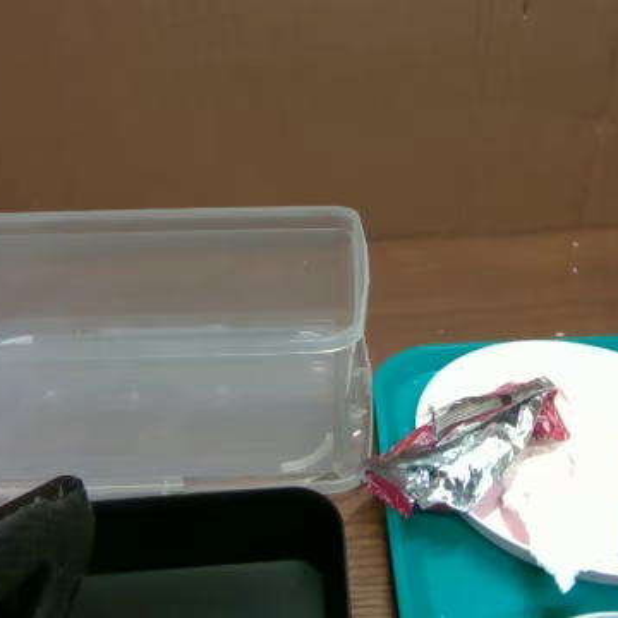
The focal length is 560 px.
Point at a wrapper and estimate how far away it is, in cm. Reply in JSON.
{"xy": [452, 457], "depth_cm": 27.2}
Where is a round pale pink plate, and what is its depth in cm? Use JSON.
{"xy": [596, 375], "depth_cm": 37.5}
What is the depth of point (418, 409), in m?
0.337
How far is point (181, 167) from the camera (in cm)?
56.2
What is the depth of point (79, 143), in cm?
54.1
